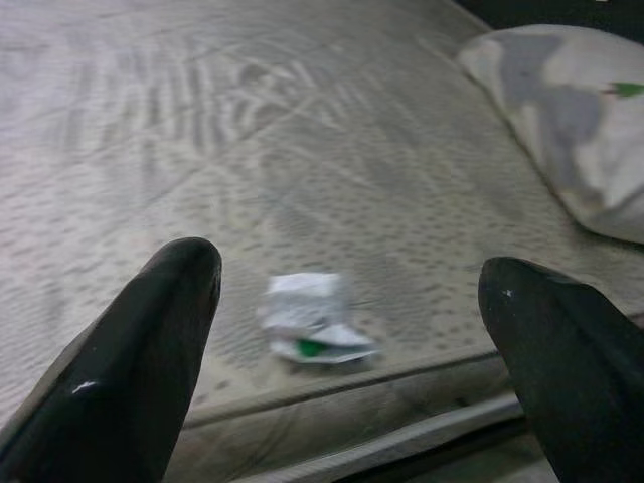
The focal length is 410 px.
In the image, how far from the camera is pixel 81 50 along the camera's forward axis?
1.901 feet

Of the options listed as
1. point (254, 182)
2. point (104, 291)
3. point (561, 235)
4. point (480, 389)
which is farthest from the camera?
point (561, 235)

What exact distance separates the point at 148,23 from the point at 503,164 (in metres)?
0.63

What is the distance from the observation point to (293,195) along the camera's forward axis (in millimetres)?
455

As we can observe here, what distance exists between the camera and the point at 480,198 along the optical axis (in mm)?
541

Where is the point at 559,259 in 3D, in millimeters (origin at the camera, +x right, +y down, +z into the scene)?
(284, 19, 491)

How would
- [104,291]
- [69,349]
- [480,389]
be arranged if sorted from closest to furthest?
[69,349], [104,291], [480,389]

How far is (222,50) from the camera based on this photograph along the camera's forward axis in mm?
675

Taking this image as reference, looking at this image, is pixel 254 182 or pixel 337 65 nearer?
pixel 254 182

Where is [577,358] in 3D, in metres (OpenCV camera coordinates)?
(0.042, 0.019, 0.067)

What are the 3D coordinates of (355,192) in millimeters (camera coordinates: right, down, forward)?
(37, -60, 485)

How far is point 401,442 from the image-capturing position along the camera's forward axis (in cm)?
36.0

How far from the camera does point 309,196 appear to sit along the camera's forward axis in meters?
0.46

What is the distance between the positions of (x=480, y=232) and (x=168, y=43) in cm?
56.0

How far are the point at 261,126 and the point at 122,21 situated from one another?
0.35 meters

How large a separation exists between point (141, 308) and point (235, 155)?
0.44m

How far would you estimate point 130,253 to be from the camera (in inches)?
14.08

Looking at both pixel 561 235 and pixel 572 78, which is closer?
pixel 561 235

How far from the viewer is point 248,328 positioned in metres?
0.33

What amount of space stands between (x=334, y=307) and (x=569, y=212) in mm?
422

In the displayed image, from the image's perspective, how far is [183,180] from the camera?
1.431 feet

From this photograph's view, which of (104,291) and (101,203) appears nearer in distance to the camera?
(104,291)

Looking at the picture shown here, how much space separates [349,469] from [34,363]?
0.26 metres
